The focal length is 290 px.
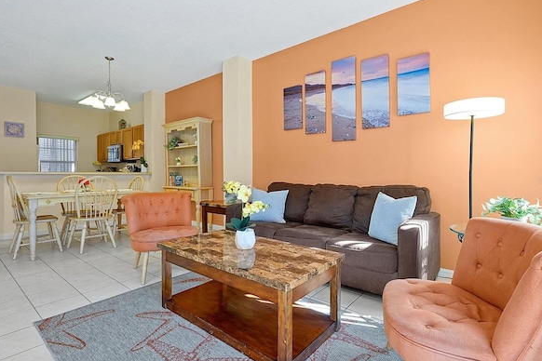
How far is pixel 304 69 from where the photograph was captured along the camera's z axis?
3.82 meters

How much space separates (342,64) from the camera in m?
3.45

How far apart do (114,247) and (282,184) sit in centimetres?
250

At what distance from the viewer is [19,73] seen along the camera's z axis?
4.84 meters

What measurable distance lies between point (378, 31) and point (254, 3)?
140 centimetres

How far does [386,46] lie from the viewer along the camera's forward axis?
3142 mm

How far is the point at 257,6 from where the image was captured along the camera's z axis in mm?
3034

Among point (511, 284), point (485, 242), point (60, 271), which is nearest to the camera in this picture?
point (511, 284)

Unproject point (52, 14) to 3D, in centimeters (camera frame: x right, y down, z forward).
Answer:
(-236, -180, 314)

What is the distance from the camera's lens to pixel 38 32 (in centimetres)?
352

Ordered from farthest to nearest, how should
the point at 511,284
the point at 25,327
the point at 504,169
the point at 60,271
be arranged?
the point at 60,271 > the point at 504,169 > the point at 25,327 > the point at 511,284

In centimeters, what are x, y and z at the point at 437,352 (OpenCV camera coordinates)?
(61, 63, 105)

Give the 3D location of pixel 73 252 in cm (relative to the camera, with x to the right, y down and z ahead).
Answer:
(-259, 94, 379)

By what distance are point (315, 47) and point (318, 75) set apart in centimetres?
38

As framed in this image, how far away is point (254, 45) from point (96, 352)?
3708 millimetres

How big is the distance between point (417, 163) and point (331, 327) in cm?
198

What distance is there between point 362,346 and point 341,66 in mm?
2956

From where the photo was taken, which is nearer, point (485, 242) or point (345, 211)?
point (485, 242)

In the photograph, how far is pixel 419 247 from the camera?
6.84ft

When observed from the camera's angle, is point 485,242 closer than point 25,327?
Yes

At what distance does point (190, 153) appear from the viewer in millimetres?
5574

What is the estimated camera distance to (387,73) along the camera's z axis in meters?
3.11
